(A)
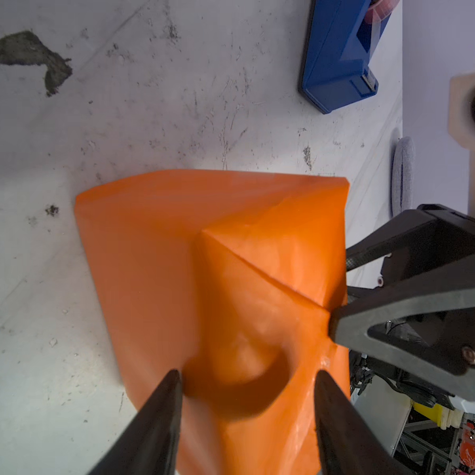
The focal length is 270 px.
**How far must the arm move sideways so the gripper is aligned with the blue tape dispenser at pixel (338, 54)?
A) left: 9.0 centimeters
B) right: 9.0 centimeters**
B

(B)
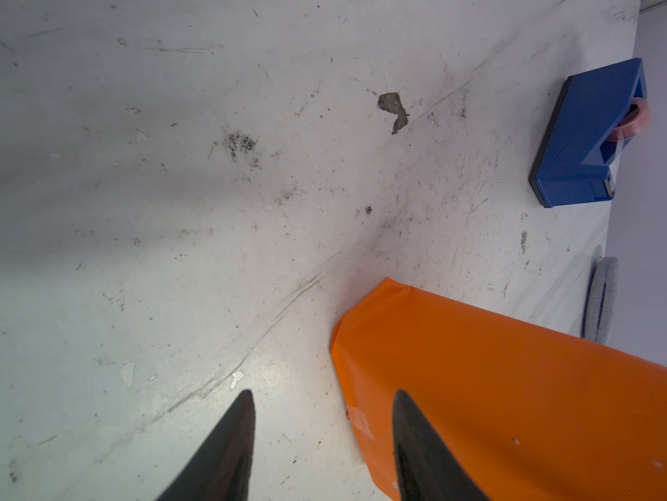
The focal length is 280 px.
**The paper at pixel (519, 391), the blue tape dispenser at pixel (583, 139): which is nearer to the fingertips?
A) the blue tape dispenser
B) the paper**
B

